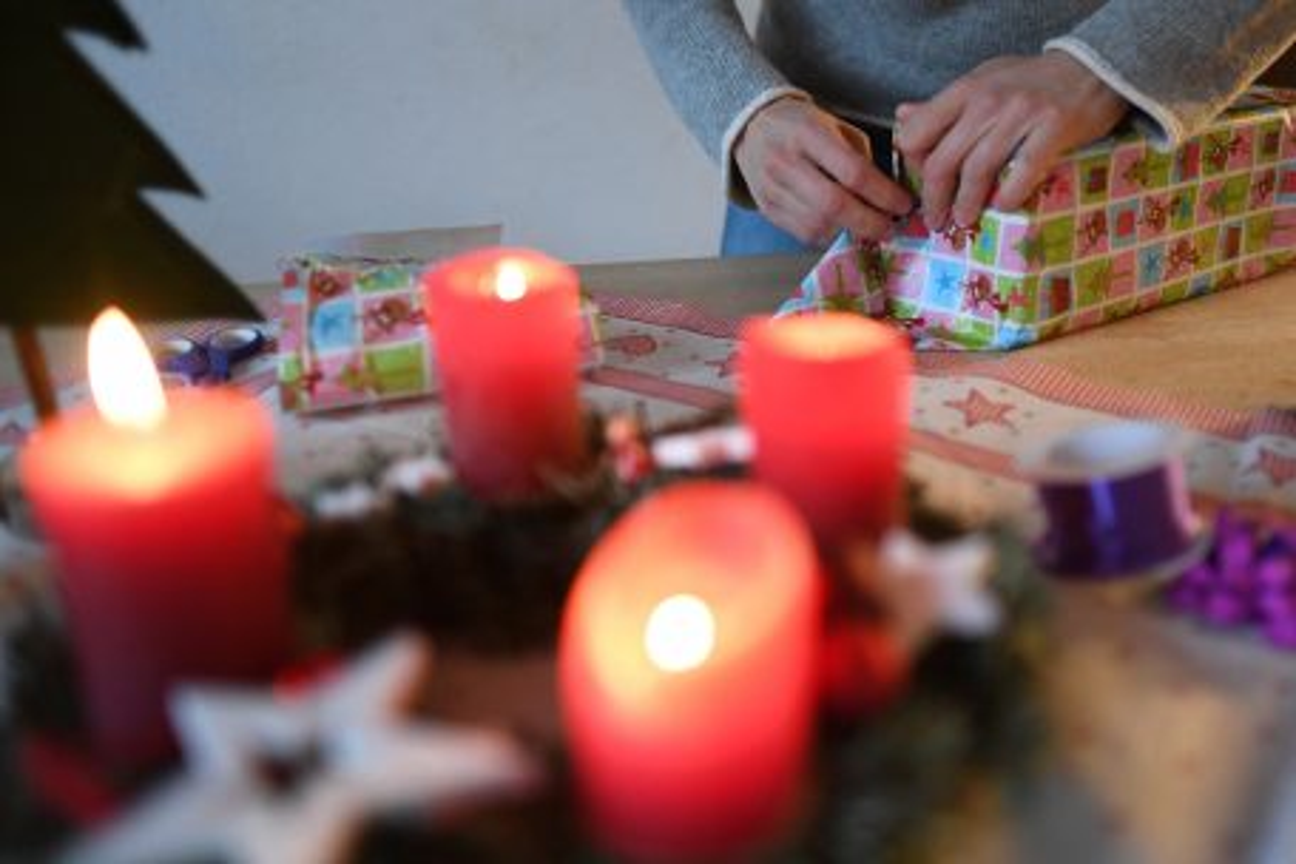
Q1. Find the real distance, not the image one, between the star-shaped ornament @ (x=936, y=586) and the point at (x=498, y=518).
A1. 15.4 centimetres

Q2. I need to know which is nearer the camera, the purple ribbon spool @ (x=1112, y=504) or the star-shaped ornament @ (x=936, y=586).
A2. the star-shaped ornament

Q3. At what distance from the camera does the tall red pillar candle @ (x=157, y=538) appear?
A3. 51.0 centimetres

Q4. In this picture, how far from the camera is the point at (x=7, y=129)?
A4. 63.4 centimetres

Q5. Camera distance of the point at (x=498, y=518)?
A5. 62.2 centimetres

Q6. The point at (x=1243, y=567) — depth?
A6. 65.7 centimetres

